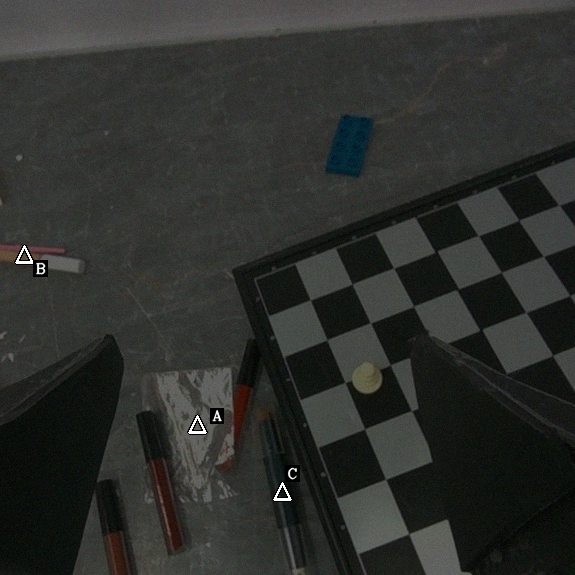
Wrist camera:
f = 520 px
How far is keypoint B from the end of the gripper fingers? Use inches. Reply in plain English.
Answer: That's about 16.0 inches.
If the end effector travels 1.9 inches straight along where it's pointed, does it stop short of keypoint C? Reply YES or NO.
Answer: NO
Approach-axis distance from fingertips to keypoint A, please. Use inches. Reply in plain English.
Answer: Approx. 3.3 inches.
